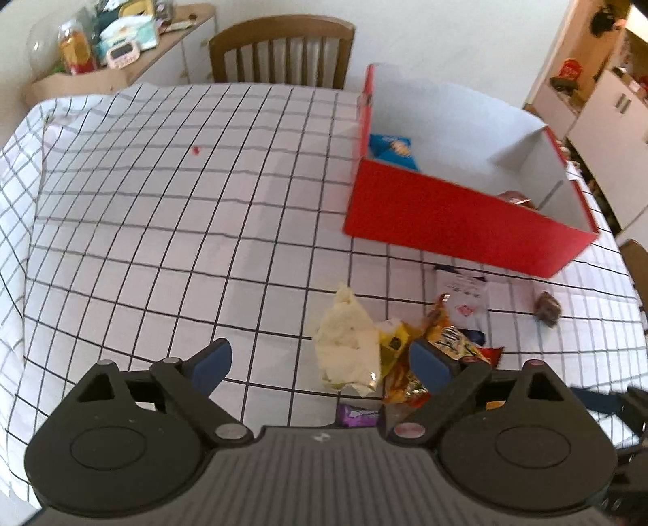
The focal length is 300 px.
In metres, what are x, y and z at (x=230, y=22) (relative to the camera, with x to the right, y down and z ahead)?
(-0.325, -0.892, 0.782)

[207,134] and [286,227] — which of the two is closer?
[286,227]

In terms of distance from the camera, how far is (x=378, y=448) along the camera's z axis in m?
0.054

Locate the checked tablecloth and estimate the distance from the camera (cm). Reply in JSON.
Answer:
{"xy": [162, 202], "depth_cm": 32.1}

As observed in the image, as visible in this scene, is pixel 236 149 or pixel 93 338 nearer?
pixel 93 338

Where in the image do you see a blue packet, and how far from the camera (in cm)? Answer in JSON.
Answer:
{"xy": [392, 149], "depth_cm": 33.3}

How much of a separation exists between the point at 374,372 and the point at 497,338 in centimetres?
16.8

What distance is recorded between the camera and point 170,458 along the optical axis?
4.6cm

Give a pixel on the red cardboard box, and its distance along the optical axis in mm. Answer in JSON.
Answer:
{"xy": [453, 215], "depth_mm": 252}

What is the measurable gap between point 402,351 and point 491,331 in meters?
0.135

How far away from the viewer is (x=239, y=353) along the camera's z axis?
0.248 meters

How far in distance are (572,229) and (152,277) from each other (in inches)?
16.66

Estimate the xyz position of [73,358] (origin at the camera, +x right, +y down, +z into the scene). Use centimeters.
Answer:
(-25.0, 9.0, 22.0)

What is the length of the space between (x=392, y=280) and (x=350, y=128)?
0.818ft

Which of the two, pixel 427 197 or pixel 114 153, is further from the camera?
pixel 114 153

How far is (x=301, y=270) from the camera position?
0.961 ft

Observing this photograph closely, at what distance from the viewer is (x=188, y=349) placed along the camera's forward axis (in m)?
0.244

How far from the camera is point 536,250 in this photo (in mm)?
266

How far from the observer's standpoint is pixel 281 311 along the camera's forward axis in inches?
10.64

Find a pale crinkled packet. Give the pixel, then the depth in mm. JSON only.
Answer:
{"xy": [348, 344], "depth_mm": 204}

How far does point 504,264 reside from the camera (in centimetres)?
30.8
